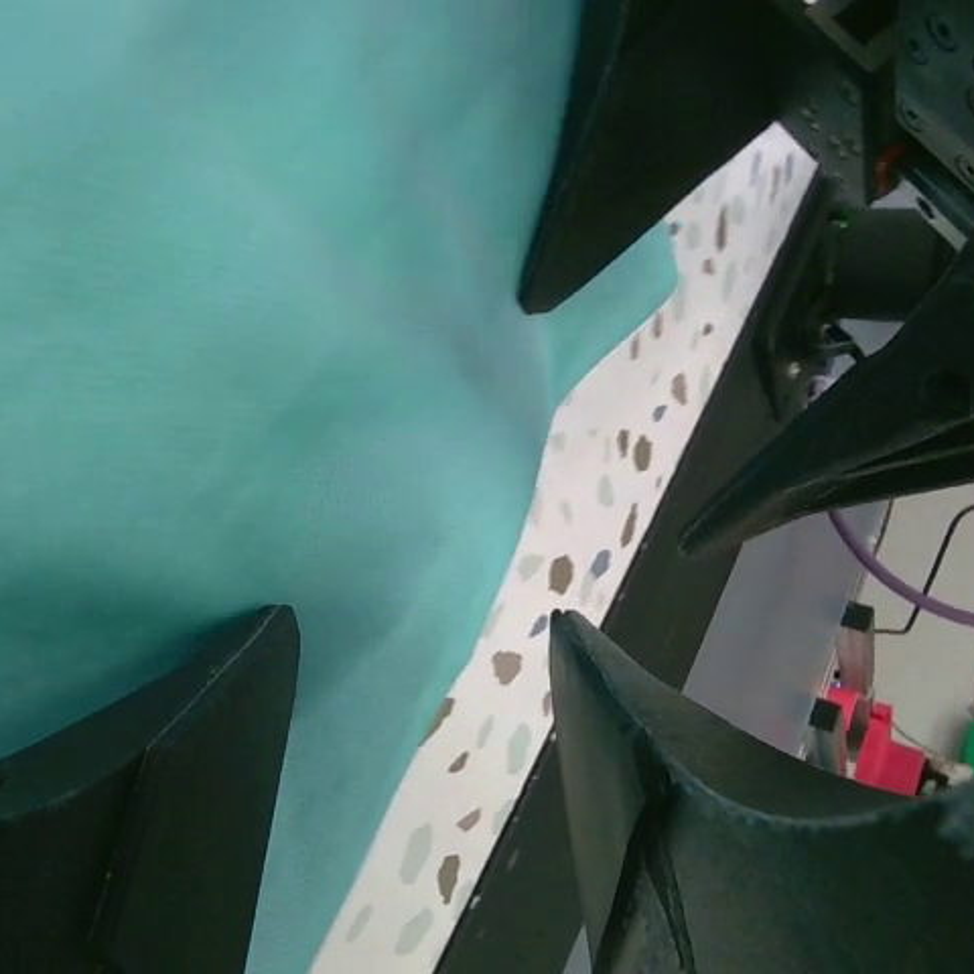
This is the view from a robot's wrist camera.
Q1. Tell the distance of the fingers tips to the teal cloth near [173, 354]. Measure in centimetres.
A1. 6 centimetres

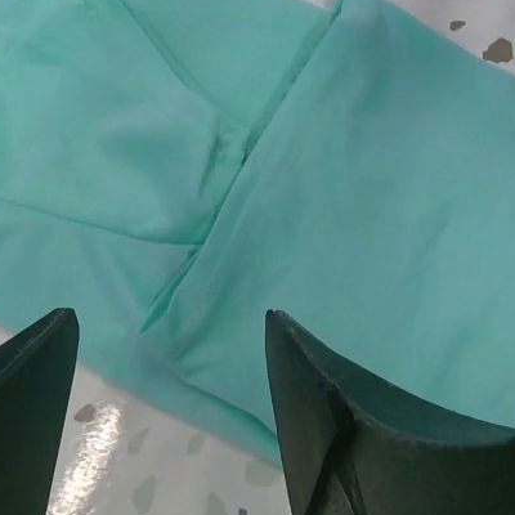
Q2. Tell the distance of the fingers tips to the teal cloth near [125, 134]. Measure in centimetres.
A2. 15 centimetres

